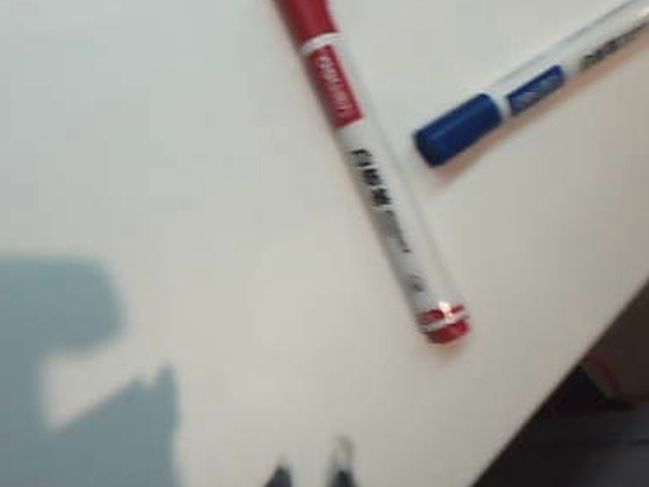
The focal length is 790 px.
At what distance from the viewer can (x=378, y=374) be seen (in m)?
0.267

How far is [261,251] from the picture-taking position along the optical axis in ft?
0.869

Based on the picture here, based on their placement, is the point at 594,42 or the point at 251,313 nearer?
the point at 251,313

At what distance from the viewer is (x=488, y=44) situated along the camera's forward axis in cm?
30.0

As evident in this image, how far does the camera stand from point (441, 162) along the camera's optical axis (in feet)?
0.907

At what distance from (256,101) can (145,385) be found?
3.92 inches

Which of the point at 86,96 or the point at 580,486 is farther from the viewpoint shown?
the point at 580,486

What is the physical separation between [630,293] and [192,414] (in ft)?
0.546

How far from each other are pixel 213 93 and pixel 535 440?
2.138 ft

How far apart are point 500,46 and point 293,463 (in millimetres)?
172

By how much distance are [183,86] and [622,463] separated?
49.7 centimetres

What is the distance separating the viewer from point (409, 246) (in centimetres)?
26.6

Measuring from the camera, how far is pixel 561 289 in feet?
0.947

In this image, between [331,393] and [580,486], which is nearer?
[331,393]

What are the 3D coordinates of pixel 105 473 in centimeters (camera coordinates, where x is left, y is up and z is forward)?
(6.3, -6.7, 24.3)

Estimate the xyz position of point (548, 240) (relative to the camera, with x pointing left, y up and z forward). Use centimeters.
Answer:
(-8.4, 0.1, 29.1)

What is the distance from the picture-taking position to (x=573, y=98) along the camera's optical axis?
0.304m

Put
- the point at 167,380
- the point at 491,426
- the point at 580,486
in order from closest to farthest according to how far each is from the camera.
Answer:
the point at 167,380 < the point at 491,426 < the point at 580,486

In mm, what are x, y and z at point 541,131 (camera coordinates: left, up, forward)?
(-84, 43, 298)

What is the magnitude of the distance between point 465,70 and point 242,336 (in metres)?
0.130

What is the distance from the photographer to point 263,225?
10.49 inches

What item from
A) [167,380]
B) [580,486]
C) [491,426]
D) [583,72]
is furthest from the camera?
[580,486]

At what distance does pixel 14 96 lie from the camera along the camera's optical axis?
0.836ft
